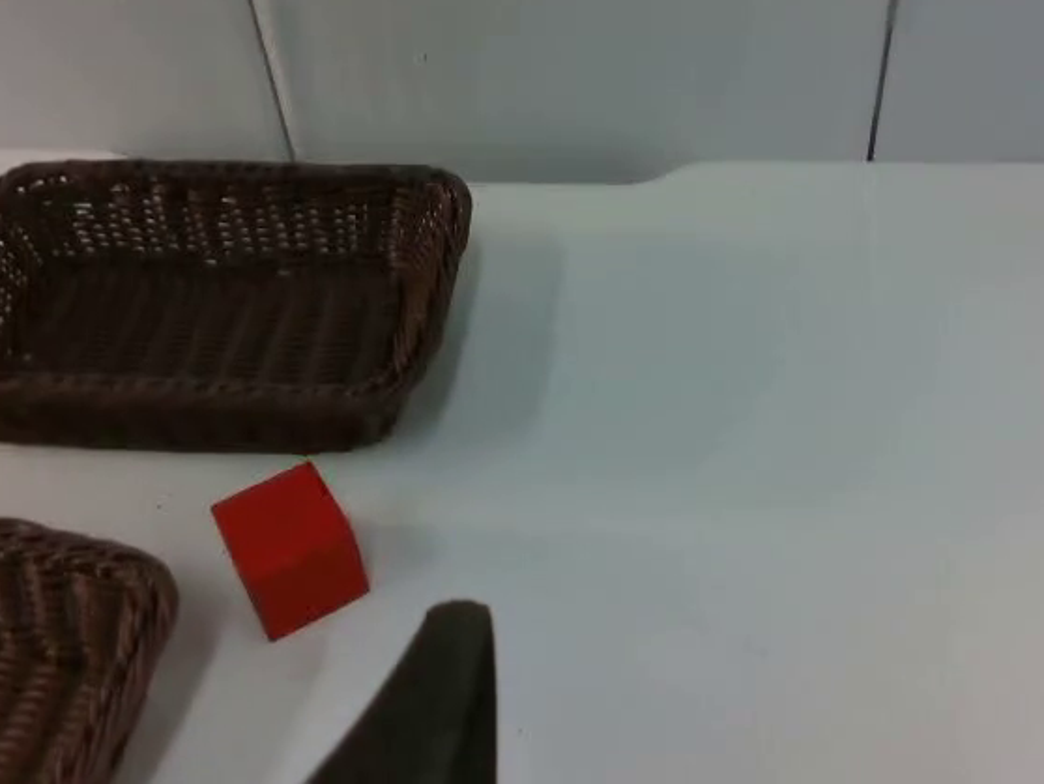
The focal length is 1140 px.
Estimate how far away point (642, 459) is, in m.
0.575
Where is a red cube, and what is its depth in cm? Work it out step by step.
Position in the image: (289, 549)
Endpoints: (262, 481), (325, 615)
Size in the image = √((325 - 262)² + (615 - 481)²) = 148 px
Actual size ≈ 6.7 cm
Distance from the camera = focal length × actual size / size in the image = 1140 × 6.7 / 148 = 51.6 cm
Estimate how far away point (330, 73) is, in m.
0.755
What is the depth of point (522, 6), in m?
0.701
